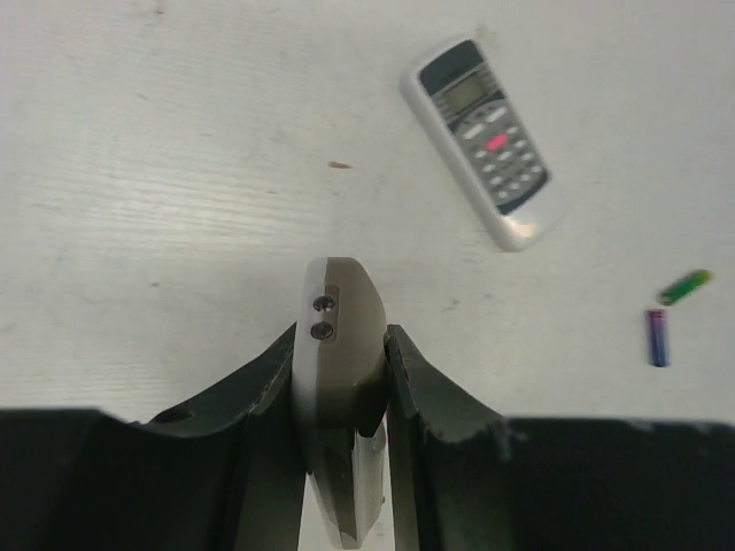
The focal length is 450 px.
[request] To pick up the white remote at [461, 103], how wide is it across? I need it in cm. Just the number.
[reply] 5.2
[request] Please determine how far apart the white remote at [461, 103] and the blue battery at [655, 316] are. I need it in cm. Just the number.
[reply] 21.5
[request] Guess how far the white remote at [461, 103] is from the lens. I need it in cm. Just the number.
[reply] 27.0
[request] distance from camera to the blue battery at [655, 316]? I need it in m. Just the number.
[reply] 0.331
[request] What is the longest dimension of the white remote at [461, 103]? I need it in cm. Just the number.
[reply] 13.3
